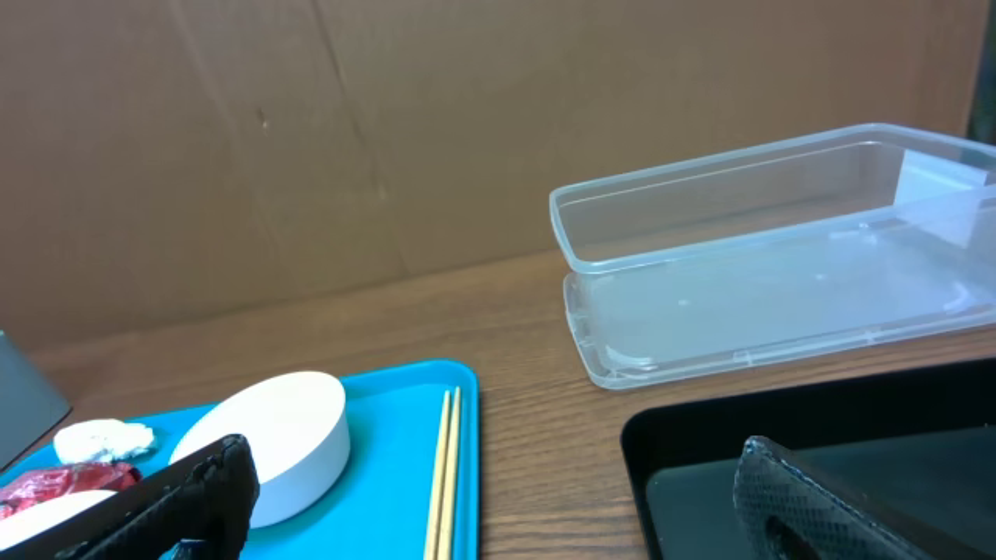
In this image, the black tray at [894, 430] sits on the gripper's right.
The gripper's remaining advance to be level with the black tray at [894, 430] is 15.6 centimeters.
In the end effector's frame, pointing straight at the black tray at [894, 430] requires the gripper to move down.
